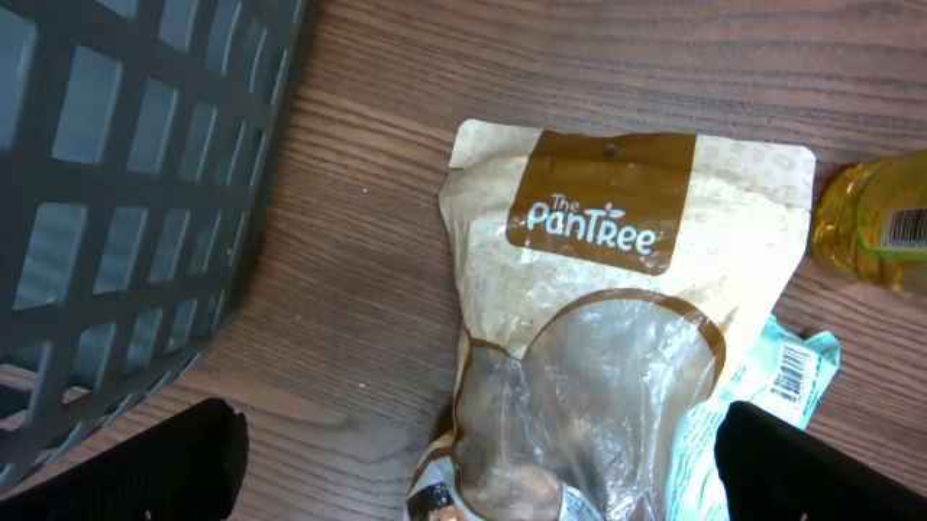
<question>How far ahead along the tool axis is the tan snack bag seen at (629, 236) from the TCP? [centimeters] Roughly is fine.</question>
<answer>Around 11 cm forward.</answer>
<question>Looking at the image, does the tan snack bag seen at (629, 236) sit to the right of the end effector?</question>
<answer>Yes</answer>
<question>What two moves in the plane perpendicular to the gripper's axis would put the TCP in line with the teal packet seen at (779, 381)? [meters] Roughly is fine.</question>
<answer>You'd move 0.15 m to the right and 0.07 m down.</answer>
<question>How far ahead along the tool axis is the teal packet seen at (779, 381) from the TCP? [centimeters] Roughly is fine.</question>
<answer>Approx. 10 cm.</answer>
